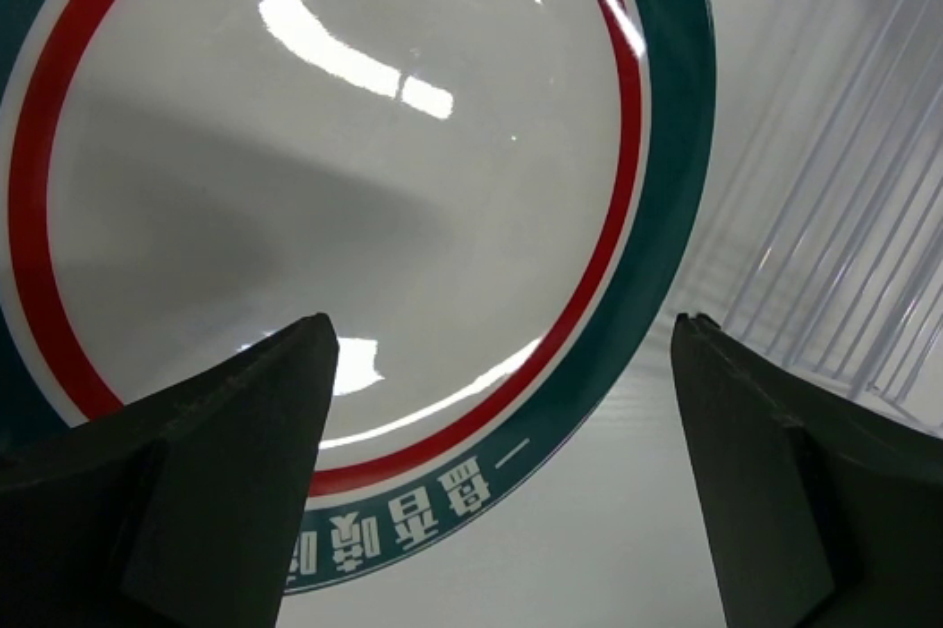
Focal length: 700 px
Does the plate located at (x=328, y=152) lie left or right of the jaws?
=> Left.
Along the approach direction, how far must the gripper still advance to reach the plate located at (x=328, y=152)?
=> 0.036 m.
